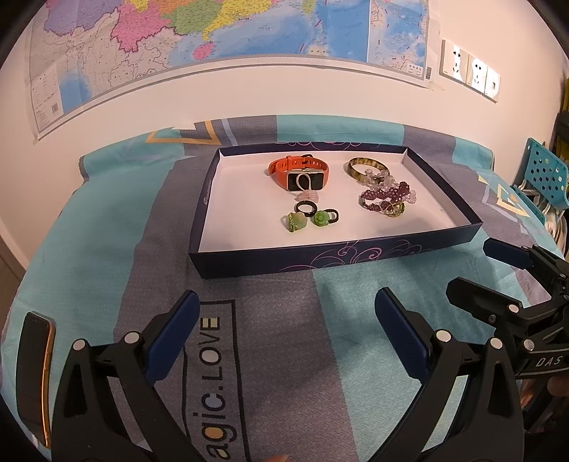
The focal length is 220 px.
From the camera's point of view, is pixel (112,215) or pixel (193,117) farther away?
Pixel (193,117).
How far away does pixel (248,311) sit from the point where this was shot?
148 millimetres.
So is pixel (175,192) further from the camera than 600 millimetres, would you say?
No.
Pixel (286,231) closer than 100 millimetres to the lens?
No.
